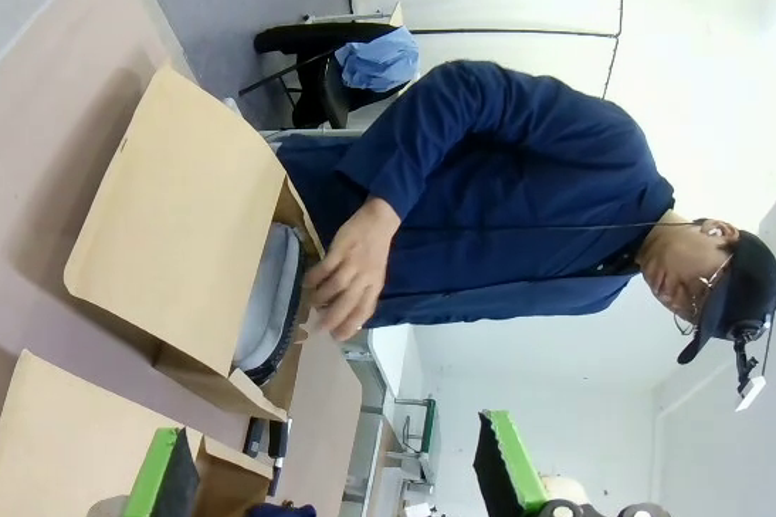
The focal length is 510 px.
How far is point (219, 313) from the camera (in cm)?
45.8
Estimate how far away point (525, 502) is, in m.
0.103
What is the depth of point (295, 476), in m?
0.894
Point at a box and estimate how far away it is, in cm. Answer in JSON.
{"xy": [193, 191], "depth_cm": 43.2}
